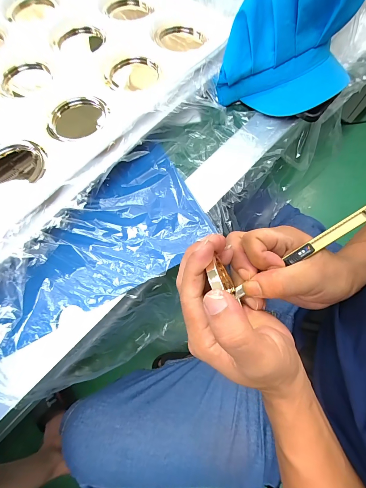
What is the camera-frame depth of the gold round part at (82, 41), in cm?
32.8
